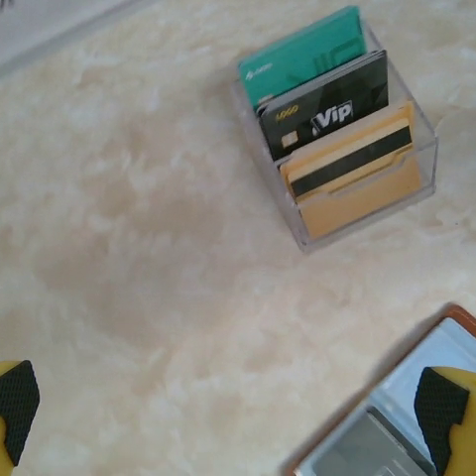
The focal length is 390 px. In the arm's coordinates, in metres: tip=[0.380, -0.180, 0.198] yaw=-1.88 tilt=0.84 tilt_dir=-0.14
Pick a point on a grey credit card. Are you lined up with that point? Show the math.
Grey credit card: pixel (371, 450)
Where the gripper would land if lowered vertically: (274, 388)
Offset right in the image ≈ 0.057 m
Offset up in the image ≈ -0.035 m
Image right, in the arm's axes = (cos(yaw), sin(yaw)) = (cos(-1.88), sin(-1.88)) = (-0.304, -0.953)
Image up, in the arm's axes = (-sin(yaw), cos(yaw)) = (0.953, -0.304)
Move = offset right · image right + offset up · image up = 0.057 · (-0.304, -0.953) + (-0.035) · (0.953, -0.304) = (-0.051, -0.044) m
New position = tip + move = (0.380, -0.180) + (-0.051, -0.044) = (0.329, -0.224) m
Distance to move = √((-0.051)² + (-0.044)²) = 0.067 m
Lined up (within 0.02 m)? 0.067 ≥ 0.02, so no
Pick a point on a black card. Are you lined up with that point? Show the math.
Black card: pixel (349, 93)
Where the gripper would land if lowered vertically: (274, 388)
Offset right in the image ≈ 0.061 m
Offset up in the image ≈ 0.184 m
Image right, in the arm's axes = (cos(yaw), sin(yaw)) = (cos(-1.88), sin(-1.88)) = (-0.304, -0.953)
Image up, in the arm's axes = (-sin(yaw), cos(yaw)) = (0.953, -0.304)
Move = offset right · image right + offset up · image up = 0.061 · (-0.304, -0.953) + 0.184 · (0.953, -0.304) = (0.157, -0.114) m
New position = tip + move = (0.380, -0.180) + (0.157, -0.114) = (0.537, -0.294) m
Distance to move = √(0.157² + (-0.114)²) = 0.194 m
Lined up (within 0.02 m)? 0.194 ≥ 0.02, so no
